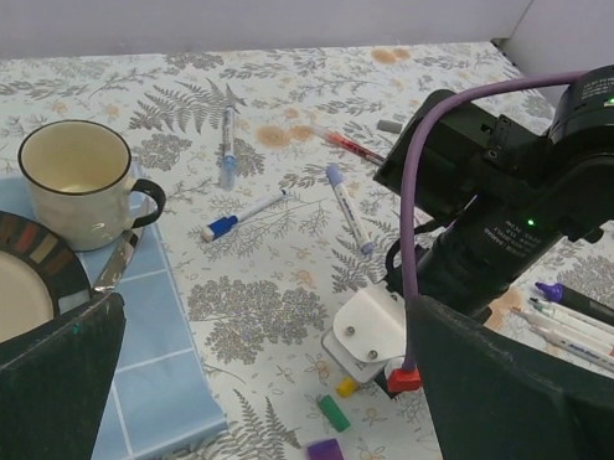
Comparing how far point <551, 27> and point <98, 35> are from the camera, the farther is point <551, 27>.
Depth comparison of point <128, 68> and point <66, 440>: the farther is point <128, 68>.
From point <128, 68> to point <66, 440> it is 59.7cm.
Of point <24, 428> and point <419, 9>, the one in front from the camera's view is point <24, 428>.
